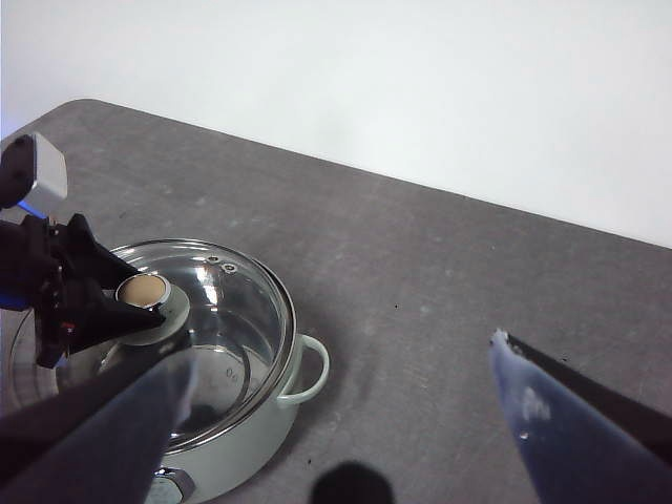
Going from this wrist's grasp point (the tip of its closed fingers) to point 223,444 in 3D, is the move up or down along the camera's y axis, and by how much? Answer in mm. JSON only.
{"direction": "down", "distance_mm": 136}

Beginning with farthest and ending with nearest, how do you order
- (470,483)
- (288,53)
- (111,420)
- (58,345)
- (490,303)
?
(288,53) → (490,303) → (470,483) → (58,345) → (111,420)

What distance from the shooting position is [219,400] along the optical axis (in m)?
0.515

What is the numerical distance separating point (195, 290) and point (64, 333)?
0.186 metres

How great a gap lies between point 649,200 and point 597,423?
2.630 feet

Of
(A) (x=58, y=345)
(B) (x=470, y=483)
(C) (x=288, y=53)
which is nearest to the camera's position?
(A) (x=58, y=345)

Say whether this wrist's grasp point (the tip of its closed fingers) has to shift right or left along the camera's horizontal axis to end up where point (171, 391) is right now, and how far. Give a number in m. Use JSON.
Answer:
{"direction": "left", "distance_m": 0.041}

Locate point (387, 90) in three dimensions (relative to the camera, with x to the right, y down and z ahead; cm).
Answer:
(7.2, -26.4, 78.5)

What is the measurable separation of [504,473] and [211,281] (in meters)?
0.384

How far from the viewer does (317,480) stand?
19.51 inches

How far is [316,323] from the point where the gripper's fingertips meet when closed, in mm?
511

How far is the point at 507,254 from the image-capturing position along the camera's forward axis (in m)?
0.753

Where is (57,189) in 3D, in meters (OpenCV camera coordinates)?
(-0.212, -0.045, 0.351)

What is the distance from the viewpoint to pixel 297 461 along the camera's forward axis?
1.667 feet

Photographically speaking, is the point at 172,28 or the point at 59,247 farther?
the point at 172,28

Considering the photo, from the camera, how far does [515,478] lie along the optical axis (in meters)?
0.510

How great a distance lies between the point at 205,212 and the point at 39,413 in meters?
0.723

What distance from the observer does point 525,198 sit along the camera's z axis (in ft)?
2.708

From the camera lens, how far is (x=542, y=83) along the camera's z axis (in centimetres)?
69.3

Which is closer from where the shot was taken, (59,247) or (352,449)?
(59,247)

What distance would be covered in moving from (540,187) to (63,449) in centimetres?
82.7

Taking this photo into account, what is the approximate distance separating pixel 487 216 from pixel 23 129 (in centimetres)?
91.2

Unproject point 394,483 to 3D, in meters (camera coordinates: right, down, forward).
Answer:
(0.052, 0.245, 0.498)

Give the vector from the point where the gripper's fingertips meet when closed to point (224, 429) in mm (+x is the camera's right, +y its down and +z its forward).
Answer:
(-98, 121, 255)

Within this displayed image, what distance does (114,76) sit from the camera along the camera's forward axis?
0.964 m

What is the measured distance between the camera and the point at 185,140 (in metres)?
0.929

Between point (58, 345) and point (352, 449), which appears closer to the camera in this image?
point (58, 345)
